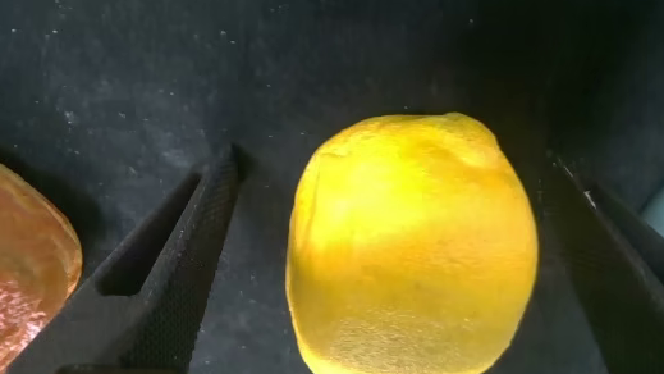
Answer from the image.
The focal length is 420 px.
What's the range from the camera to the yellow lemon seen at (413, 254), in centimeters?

8.6 cm.

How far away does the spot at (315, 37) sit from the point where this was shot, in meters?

0.104 m.

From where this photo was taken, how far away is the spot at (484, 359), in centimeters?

9.7 cm.

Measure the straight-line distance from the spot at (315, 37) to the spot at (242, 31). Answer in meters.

0.018 m.

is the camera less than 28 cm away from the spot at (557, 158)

Yes.

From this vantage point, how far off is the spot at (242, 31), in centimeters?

10.2 cm.

